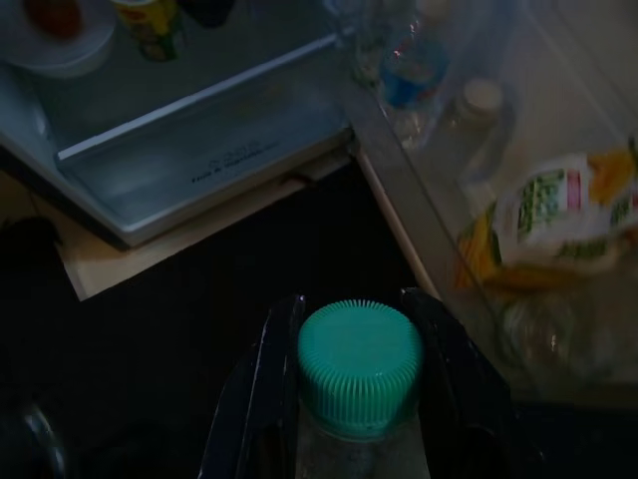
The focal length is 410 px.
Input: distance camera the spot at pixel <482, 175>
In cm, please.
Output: approx. 39.4 centimetres
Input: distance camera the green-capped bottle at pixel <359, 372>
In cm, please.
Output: approx. 8.0 centimetres
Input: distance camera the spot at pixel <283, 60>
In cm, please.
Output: approx. 53.7 centimetres
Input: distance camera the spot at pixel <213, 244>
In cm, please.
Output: approx. 73.9 centimetres
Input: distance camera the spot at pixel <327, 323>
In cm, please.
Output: approx. 9.4 centimetres
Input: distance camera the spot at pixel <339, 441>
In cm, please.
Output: approx. 9.9 centimetres
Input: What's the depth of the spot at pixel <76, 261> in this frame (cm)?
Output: approx. 71.3 centimetres
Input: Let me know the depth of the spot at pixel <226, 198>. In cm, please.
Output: approx. 73.9 centimetres
